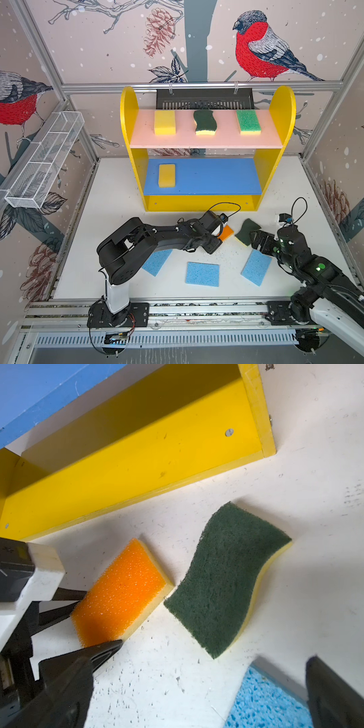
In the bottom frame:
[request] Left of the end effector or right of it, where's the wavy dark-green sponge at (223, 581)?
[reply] right
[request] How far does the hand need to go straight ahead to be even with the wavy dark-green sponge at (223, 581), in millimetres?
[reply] 94 millimetres
